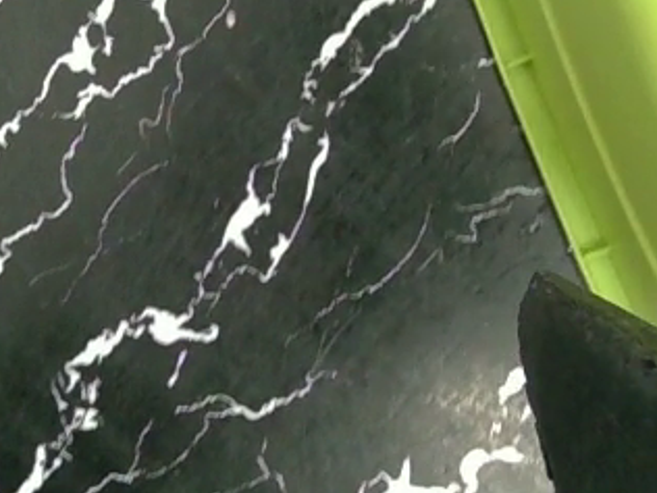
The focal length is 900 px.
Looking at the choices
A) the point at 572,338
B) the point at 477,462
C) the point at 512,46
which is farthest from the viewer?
the point at 477,462

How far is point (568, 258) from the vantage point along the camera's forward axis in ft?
0.776

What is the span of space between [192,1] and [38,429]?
13.6 centimetres

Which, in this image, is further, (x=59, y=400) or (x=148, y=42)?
(x=59, y=400)

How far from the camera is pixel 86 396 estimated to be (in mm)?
266

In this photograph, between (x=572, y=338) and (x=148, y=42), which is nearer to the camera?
(x=572, y=338)

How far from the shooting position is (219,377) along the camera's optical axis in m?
0.258

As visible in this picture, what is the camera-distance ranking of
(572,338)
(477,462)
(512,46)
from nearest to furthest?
(572,338)
(512,46)
(477,462)

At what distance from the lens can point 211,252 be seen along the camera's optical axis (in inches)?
9.90

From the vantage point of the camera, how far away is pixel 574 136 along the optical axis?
219mm

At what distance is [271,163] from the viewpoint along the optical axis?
9.60 inches

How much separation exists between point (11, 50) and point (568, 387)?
0.188m

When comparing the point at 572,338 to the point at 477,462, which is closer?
the point at 572,338

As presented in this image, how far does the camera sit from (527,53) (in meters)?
0.226

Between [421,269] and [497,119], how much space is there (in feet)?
0.145

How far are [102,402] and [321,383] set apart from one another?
0.217 feet

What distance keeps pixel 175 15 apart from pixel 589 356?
0.525 ft

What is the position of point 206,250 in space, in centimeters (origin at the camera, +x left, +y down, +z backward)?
(3.4, 0.1, -25.2)

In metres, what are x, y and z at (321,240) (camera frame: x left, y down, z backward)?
(0.002, -0.002, -0.246)

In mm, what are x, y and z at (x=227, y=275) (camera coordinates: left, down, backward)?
(28, 8, -252)

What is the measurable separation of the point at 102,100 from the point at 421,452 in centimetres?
13.1

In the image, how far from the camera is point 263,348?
0.255m

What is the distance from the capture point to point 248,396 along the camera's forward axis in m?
0.258
